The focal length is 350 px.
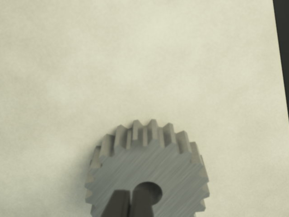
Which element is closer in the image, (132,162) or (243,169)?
(132,162)

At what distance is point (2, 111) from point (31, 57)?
29mm

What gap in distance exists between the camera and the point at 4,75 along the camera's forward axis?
0.503ft

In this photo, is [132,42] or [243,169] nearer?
[132,42]

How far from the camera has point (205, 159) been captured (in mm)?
170

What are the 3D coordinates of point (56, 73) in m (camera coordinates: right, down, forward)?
(-0.037, -0.015, 0.153)

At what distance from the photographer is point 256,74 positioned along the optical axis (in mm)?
153

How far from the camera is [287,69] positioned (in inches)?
31.60

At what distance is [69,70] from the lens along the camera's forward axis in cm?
15.2

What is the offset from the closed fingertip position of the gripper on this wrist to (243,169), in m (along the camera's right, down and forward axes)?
(0.053, -0.006, 0.049)

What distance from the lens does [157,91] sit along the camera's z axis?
0.16m

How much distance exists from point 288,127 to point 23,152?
125mm

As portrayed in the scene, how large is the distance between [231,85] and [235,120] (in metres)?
0.02

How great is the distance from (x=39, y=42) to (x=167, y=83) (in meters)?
0.06

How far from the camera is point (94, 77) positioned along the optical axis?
0.15 metres

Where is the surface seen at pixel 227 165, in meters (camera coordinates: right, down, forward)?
(0.041, 0.028, 0.172)

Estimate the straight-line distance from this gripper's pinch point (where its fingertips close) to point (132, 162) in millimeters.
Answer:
28

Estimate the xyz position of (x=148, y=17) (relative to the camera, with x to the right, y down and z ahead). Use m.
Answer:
(0.002, -0.037, 0.144)

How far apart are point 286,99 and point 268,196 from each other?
2.338ft

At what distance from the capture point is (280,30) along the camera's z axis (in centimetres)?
76.7

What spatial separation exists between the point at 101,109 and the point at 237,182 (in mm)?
77

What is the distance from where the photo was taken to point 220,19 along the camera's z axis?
0.472ft
